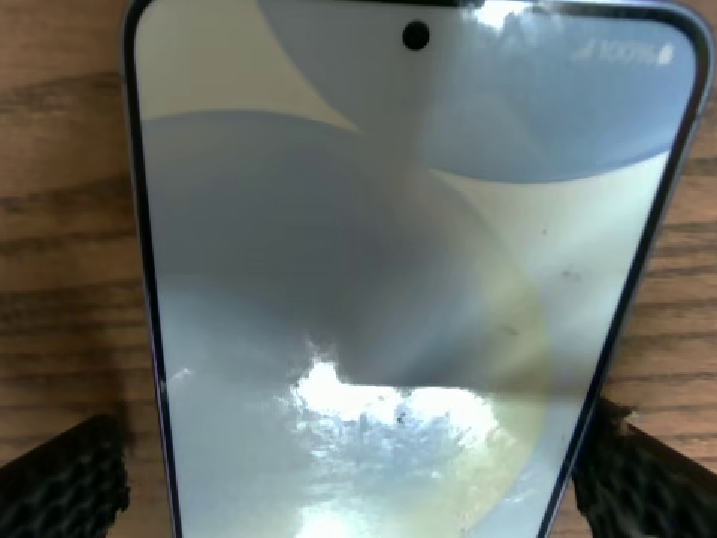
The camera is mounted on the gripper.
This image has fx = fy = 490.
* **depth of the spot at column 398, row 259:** 0.071 m
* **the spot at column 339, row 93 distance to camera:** 0.062 m
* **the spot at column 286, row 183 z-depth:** 0.067 m
